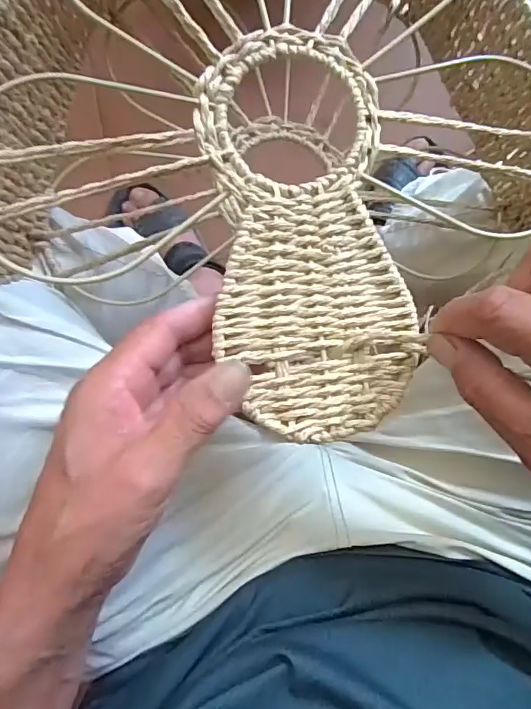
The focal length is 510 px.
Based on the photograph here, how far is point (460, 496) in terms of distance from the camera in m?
0.355

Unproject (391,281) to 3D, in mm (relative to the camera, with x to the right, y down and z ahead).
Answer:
(73, -42, 282)

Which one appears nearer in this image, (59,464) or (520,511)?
(59,464)

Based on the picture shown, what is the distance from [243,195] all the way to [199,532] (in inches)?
9.24

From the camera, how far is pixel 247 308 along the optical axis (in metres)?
0.277

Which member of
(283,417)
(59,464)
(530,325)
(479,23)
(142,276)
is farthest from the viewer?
(142,276)

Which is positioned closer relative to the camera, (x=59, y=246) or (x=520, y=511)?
(x=520, y=511)

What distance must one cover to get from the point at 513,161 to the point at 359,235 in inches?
6.63

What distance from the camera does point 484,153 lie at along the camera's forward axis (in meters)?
0.389

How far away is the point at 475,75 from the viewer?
0.358 metres

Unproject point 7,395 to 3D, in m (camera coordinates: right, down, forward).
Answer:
(-0.142, 0.022, 0.299)

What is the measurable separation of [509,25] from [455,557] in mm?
350

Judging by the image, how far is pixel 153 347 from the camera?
0.272 metres

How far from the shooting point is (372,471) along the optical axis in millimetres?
382

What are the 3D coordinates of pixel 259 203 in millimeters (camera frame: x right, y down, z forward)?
(-3, -85, 282)

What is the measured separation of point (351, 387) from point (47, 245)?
9.87 inches

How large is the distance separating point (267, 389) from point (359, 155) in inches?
5.63

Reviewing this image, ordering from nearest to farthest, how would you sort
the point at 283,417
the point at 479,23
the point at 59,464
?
the point at 59,464, the point at 283,417, the point at 479,23

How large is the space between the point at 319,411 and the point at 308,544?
0.364 ft

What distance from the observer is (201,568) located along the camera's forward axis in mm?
360

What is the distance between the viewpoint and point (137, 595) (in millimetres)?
350

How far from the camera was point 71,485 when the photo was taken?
236 mm

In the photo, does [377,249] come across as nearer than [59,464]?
No
